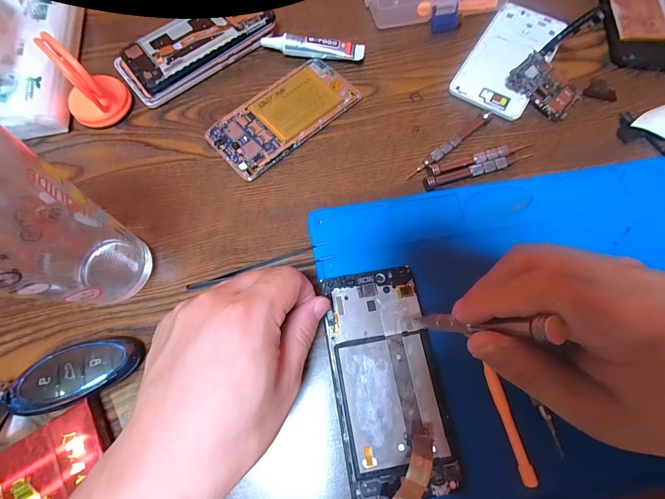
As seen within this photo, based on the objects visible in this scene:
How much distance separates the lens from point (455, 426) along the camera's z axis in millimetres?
210

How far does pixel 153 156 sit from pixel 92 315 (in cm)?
14.7

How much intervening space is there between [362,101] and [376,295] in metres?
0.192

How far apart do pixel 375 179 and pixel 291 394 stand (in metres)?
0.187

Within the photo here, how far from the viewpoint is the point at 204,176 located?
11.03 inches

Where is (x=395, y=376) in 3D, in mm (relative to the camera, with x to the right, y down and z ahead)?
(45, 89, 219)

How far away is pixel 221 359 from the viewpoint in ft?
0.483

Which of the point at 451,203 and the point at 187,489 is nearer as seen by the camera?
the point at 187,489

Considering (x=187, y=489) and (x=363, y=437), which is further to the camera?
(x=363, y=437)

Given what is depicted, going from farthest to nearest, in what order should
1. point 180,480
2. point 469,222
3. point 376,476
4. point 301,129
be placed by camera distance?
point 301,129 → point 469,222 → point 376,476 → point 180,480

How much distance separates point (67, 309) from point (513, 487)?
0.340 m

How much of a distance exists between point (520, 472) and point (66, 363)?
306 mm

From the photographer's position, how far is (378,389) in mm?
216

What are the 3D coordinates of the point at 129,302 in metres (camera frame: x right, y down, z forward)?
(-0.159, 0.042, 0.244)

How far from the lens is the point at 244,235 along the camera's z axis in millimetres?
261

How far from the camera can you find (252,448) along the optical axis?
15.2cm

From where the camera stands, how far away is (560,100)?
29.8 cm

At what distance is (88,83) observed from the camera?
26.1cm

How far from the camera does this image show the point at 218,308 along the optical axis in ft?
0.511

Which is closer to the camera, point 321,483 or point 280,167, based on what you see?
point 321,483

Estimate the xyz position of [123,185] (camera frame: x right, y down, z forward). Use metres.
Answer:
(-0.187, -0.057, 0.278)

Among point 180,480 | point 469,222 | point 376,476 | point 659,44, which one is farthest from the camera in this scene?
point 659,44

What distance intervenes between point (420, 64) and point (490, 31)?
0.283 ft
